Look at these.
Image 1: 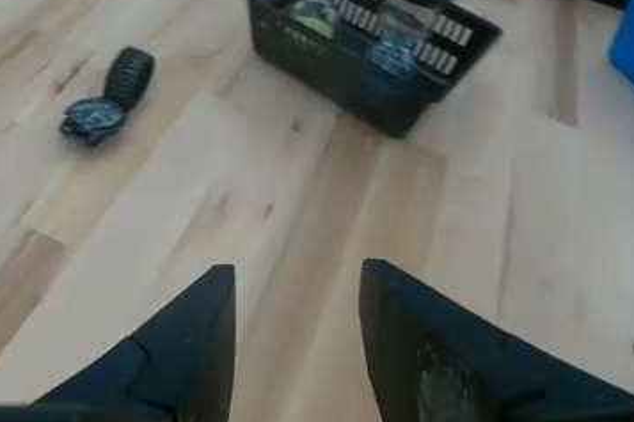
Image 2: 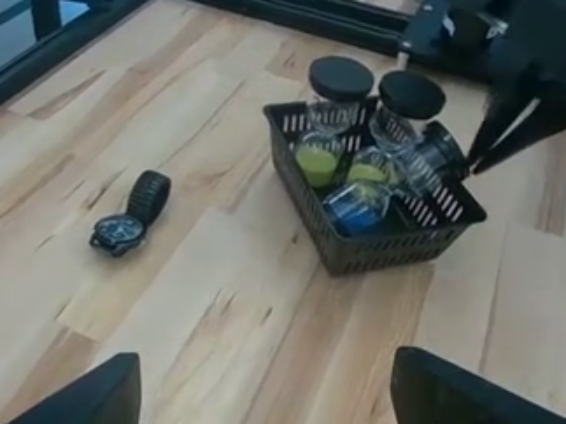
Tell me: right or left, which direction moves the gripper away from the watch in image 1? Right.
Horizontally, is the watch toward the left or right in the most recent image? Left.
